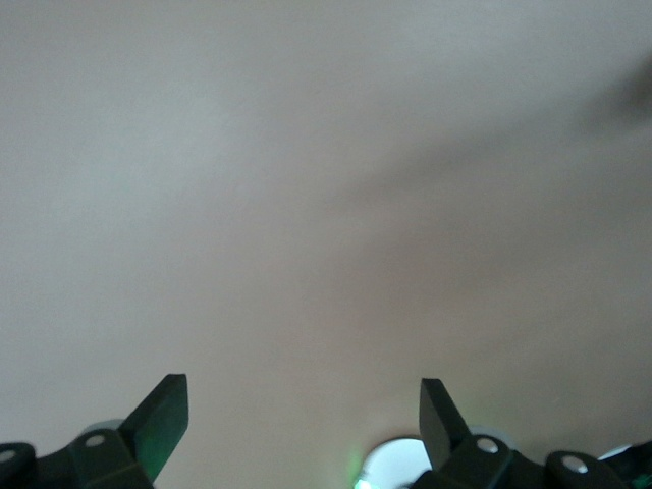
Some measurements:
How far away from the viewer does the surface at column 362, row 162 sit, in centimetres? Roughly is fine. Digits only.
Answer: 58
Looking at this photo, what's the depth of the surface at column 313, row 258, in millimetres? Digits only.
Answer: 613
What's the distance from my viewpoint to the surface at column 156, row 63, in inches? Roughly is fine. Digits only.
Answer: 20
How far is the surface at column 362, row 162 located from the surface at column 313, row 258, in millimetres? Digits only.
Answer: 162
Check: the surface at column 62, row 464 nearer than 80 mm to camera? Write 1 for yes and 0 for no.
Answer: 0
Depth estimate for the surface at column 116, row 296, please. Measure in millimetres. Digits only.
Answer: 600
